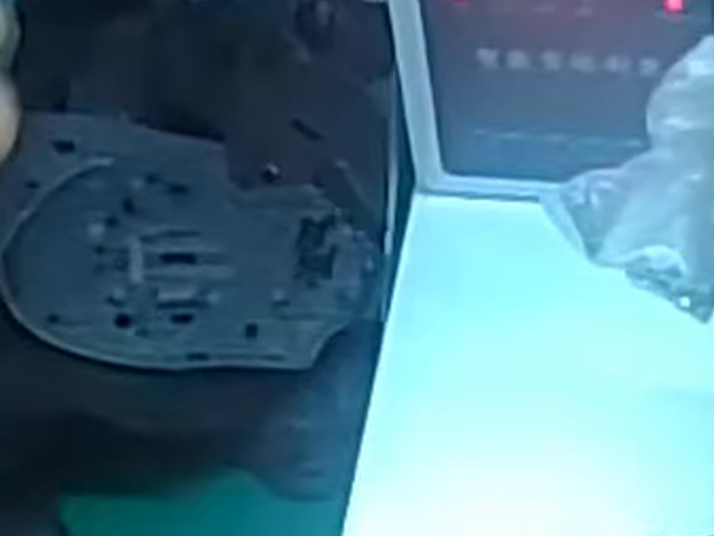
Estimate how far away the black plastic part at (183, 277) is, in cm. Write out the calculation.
Edges: (3, 241), (361, 299)
Actual size ≈ 11.6 cm
Size in the image = √((361 − 3)² + (299 − 241)²) = 363 px
Focal length ≈ 1690 px
Distance = focal length × actual size ÷ size in the image = 1690 × 11.6 ÷ 363 = 54.0 cm
